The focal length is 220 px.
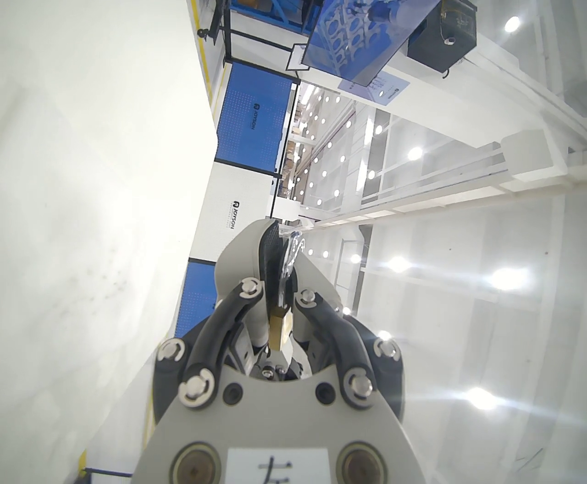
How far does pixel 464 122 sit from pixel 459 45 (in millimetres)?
1579

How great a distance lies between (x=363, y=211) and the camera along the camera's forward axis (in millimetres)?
8351

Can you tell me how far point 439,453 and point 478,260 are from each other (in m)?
5.86

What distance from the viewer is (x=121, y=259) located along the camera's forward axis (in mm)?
256

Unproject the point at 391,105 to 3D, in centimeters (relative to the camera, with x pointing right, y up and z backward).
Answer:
(163.7, 211.2, -327.6)

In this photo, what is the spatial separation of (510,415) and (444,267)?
3943 millimetres

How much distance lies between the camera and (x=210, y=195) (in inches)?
118.64

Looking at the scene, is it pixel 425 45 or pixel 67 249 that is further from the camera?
pixel 425 45

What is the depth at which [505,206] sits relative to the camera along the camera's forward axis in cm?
506.6

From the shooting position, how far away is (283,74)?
3071 mm

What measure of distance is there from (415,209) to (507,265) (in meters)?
2.84

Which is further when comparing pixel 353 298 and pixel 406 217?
pixel 353 298

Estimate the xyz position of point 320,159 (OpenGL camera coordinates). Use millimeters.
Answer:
(1814, 4281, -11263)

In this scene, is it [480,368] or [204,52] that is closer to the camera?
[204,52]

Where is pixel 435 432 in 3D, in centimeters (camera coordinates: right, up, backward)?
(454.0, -575.9, -610.2)

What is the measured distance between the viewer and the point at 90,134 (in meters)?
0.16

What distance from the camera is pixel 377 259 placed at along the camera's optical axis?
875.5 cm

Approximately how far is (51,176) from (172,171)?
23.3cm

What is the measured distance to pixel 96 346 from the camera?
24.3cm

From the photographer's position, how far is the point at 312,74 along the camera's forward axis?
2.99 m

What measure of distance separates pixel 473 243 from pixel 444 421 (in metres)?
5.28

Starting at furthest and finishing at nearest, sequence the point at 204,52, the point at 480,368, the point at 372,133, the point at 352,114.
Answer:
the point at 352,114
the point at 372,133
the point at 480,368
the point at 204,52

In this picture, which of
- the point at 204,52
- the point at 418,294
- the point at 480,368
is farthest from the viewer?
the point at 418,294
